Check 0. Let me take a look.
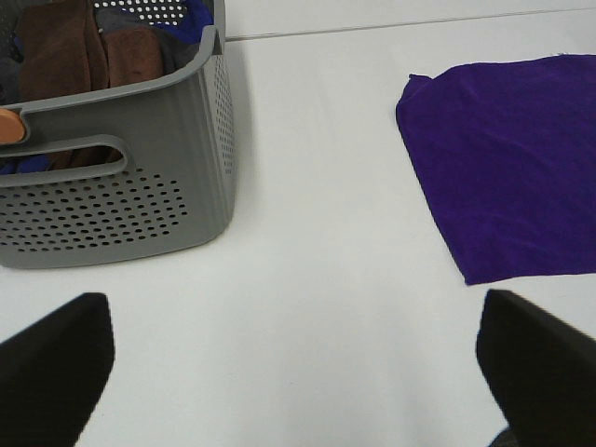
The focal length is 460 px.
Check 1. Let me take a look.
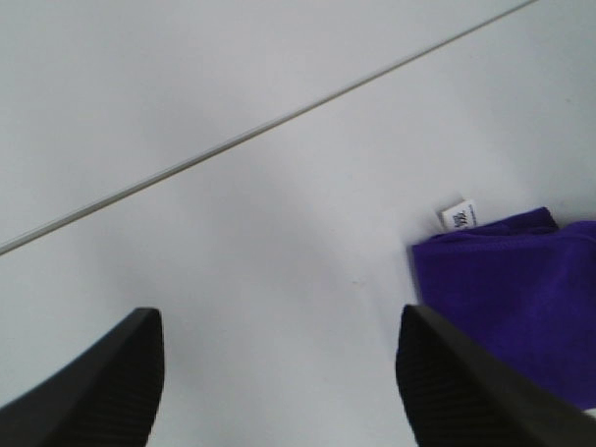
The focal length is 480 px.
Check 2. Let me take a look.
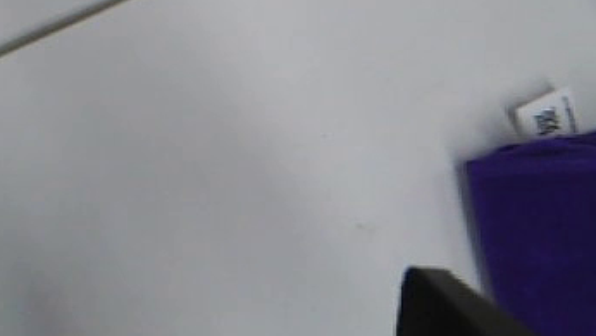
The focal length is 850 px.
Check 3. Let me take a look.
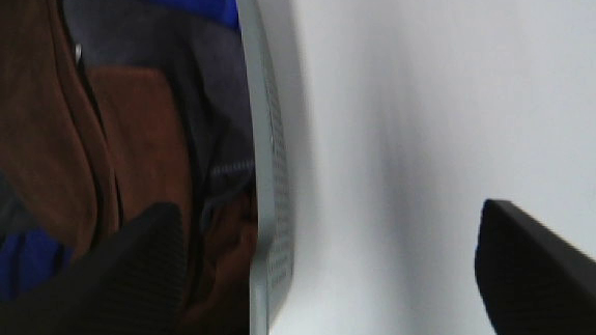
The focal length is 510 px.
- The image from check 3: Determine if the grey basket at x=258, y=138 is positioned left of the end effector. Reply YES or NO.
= YES
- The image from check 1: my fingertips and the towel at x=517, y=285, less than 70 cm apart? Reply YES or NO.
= YES
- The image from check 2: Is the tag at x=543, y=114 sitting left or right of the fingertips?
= right
